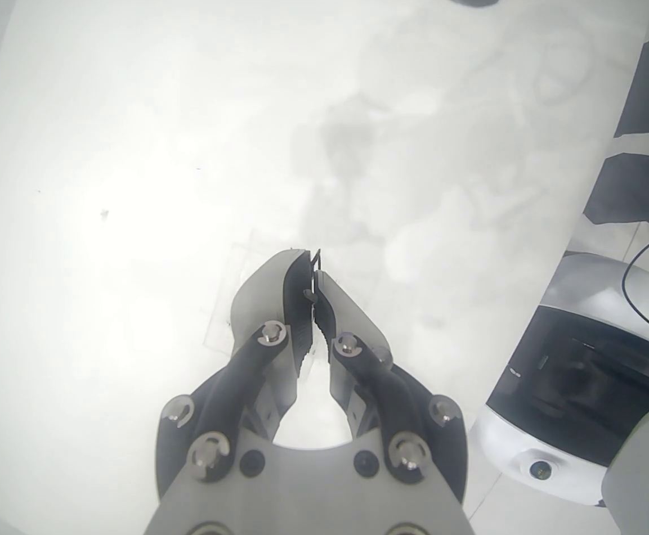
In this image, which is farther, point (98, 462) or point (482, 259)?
point (98, 462)

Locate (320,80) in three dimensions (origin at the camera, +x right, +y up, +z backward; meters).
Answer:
(-0.003, 0.159, -0.229)

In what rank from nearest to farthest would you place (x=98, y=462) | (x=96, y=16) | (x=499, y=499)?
(x=96, y=16), (x=98, y=462), (x=499, y=499)

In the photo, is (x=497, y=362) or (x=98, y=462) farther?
(x=98, y=462)

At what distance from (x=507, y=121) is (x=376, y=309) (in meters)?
0.195

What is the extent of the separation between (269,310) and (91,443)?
374 millimetres

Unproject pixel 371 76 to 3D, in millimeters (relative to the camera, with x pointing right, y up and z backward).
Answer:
(40, 161, -227)

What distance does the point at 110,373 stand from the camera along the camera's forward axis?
0.896 ft

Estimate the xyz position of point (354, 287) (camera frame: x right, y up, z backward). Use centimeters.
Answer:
(2.8, -1.9, -25.0)

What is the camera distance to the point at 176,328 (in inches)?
10.35

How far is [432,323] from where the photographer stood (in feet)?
0.824

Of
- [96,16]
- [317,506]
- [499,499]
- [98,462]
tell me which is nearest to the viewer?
[317,506]

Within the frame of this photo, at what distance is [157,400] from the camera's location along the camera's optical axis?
0.899 feet

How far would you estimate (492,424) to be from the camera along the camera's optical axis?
0.639 m

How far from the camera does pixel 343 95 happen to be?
0.754 ft

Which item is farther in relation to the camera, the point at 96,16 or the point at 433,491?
the point at 96,16

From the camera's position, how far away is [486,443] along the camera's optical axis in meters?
0.653

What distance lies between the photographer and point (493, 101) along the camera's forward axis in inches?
8.88

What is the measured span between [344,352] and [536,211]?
24.5 cm

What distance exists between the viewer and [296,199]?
0.242 metres

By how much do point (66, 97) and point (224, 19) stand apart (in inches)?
6.77

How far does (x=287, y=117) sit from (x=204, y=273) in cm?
16.0

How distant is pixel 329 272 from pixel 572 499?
0.954m
